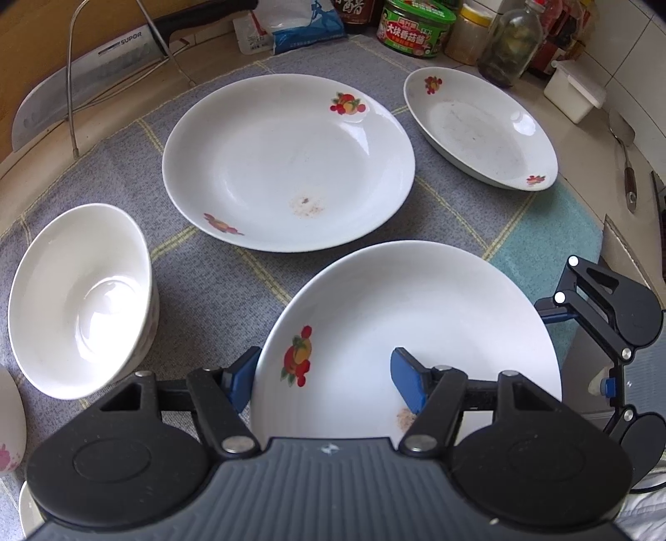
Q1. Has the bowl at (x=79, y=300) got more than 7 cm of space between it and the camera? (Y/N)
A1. Y

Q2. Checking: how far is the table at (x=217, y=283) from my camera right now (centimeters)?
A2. 19.0 cm

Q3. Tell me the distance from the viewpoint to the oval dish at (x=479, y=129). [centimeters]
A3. 28.0 cm

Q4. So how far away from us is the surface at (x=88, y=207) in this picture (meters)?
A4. 0.139 m

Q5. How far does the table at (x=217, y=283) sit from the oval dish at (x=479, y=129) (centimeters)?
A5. 30.1 cm

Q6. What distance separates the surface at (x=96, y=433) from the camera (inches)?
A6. 2.1 in

